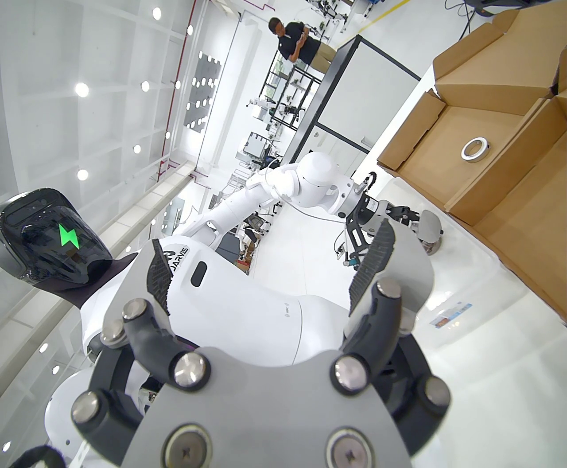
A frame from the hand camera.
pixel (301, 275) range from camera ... 2902 mm
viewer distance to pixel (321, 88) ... 1045 mm
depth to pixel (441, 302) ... 359 mm
